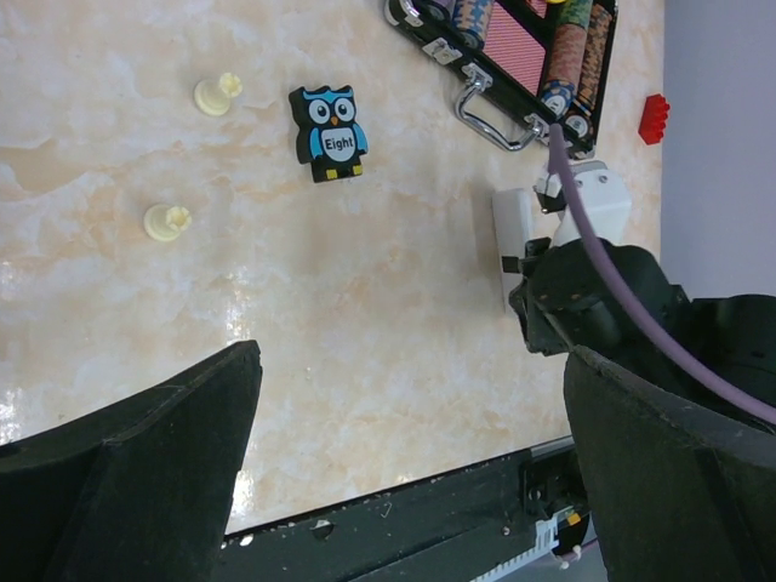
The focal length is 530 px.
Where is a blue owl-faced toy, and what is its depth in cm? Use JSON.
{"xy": [332, 140], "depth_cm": 39.9}
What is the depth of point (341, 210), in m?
0.43
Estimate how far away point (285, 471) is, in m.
0.40
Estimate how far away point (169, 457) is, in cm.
9.4
